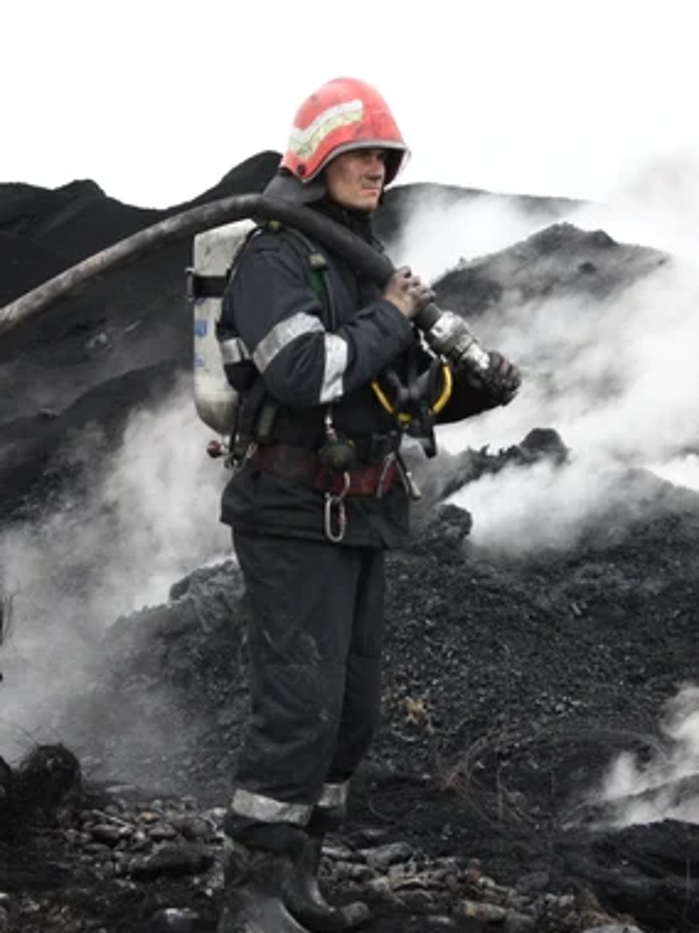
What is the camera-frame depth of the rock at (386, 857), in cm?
593.0
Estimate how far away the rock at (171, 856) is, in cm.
558.6
